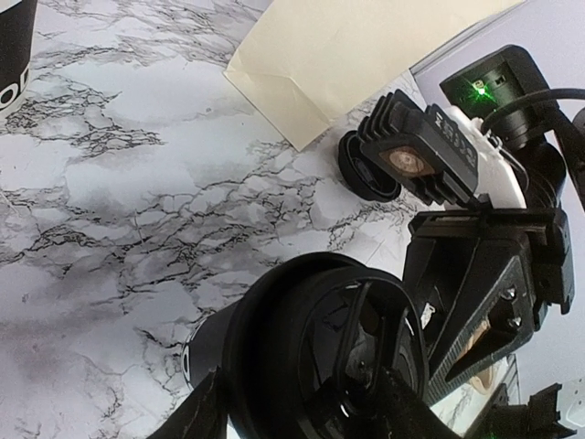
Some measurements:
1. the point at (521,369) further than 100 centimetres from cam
no
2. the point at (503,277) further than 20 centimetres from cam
no
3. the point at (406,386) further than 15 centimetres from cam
no
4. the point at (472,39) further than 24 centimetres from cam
yes
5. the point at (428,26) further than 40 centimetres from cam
no
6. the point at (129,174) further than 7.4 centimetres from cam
yes
